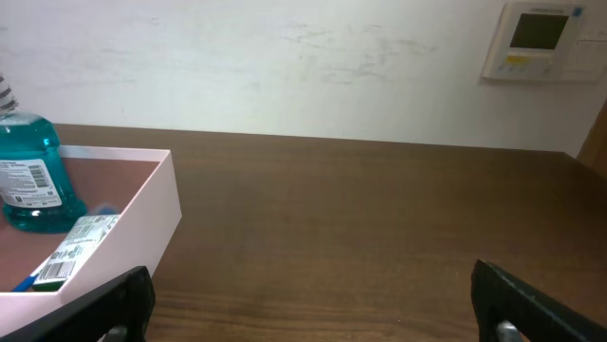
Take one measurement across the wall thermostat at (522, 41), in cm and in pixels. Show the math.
Real span ~ 14.0 cm
Edge pixels: (493, 40), (574, 43)
Span in pixels = sqrt((574 - 493)**2 + (43 - 40)**2) = 81 px
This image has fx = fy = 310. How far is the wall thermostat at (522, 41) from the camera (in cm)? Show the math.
Distance = focal length * real span / span in pixels = 310 * 14.0 / 81 = 53.6 cm
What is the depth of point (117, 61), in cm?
56.5
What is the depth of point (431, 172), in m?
0.53
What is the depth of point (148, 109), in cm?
61.2
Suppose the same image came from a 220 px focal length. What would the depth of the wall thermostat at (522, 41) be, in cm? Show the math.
Distance = focal length * real span / span in pixels = 220 * 14.0 / 81 = 38.0 cm
